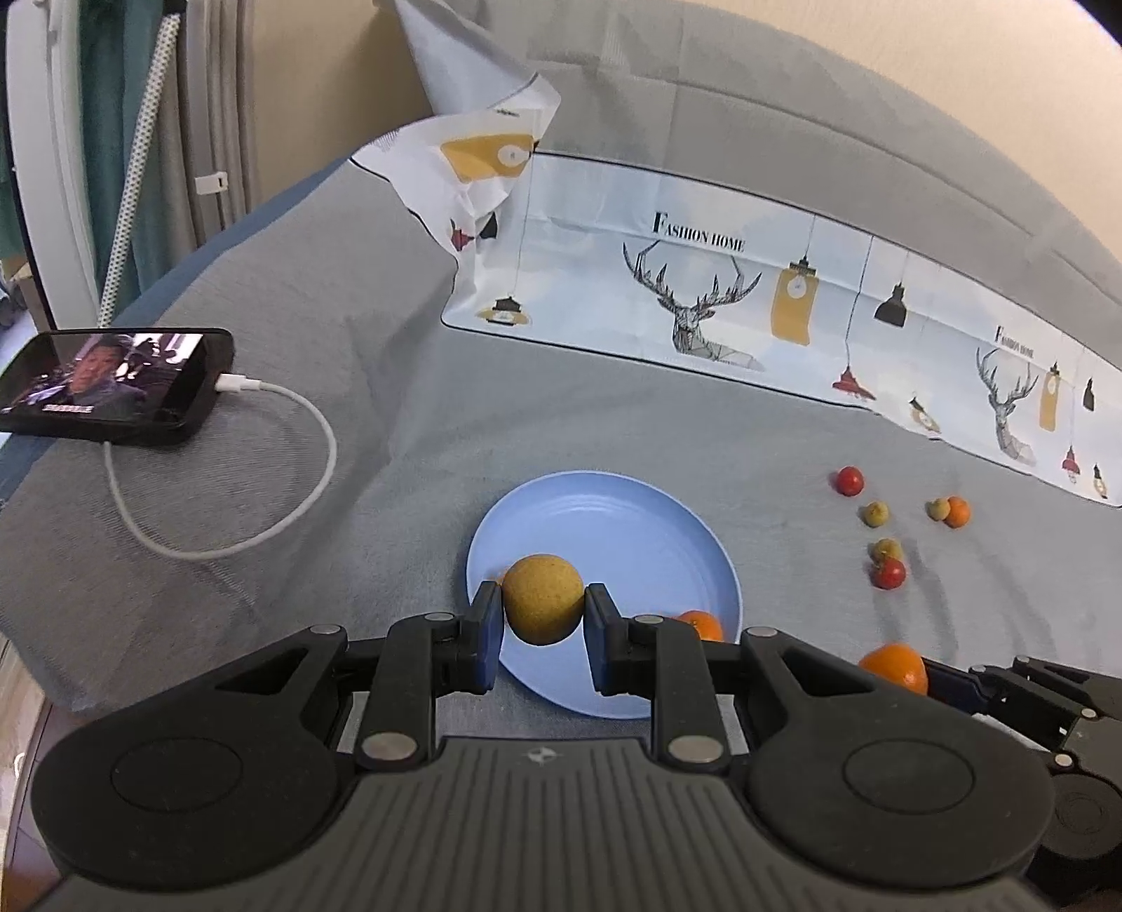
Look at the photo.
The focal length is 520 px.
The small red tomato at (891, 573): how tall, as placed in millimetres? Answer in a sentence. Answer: The small red tomato at (891, 573) rises 19 mm from the table.
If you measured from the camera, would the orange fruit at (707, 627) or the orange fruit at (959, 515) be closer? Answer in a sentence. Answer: Between the orange fruit at (707, 627) and the orange fruit at (959, 515), the one more in the foreground is the orange fruit at (707, 627).
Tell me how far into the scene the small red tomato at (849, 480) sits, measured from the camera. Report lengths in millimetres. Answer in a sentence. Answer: Along the camera's viewing axis, the small red tomato at (849, 480) is 479 mm out.
